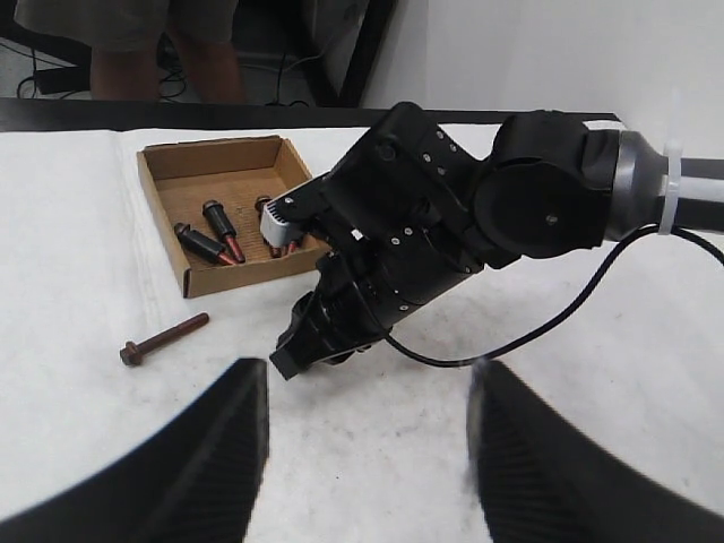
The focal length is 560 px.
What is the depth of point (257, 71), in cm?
213.0
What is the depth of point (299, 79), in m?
2.174
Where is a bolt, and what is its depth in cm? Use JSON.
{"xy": [131, 353], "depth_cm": 42.0}
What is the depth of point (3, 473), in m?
0.361
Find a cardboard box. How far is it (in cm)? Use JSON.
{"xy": [232, 172], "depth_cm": 60.0}
